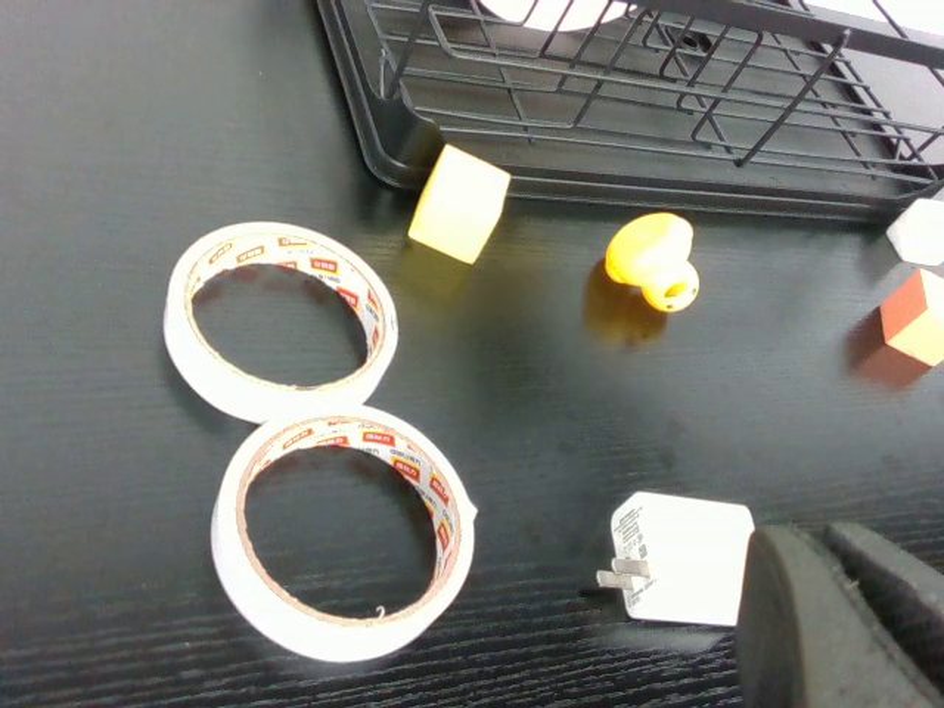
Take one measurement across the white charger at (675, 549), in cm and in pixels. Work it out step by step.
Actual size ≈ 5.2 cm
Endpoints: (666, 621), (682, 497)
Apparent size = √((682 - 666)² + (621 - 497)²) = 125 px
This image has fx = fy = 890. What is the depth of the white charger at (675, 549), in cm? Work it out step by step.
Depth = focal length × actual size / apparent size = 890 × 5.2 / 125 = 37.0 cm
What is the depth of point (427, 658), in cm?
33.1
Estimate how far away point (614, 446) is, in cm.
42.9
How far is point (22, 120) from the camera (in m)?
0.41
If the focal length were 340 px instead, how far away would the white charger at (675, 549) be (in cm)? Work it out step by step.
Depth = focal length × actual size / apparent size = 340 × 5.2 / 125 = 14.1 cm
